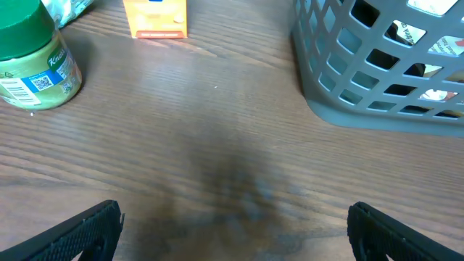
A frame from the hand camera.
Prompt: A person stands in front of the camera, facing it. Which of their hands, left or right, is farther from the green-lidded jar?
Response: Left

Prompt: Which way must the camera pan, right or left, for the green-lidded jar to leave the frame without ever passing the middle?
Response: Right

